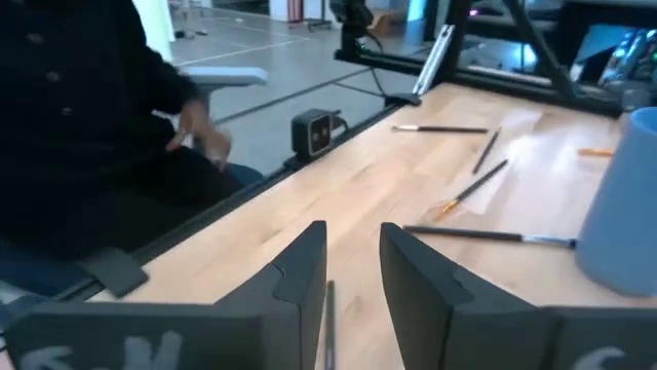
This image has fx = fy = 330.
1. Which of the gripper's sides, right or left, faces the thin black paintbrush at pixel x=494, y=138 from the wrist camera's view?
Right.
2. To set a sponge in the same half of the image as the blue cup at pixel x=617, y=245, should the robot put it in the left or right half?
Right.
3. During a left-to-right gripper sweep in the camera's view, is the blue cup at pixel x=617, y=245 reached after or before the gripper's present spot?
After.
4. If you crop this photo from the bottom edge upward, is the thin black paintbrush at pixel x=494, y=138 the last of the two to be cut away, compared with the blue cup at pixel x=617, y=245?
Yes.
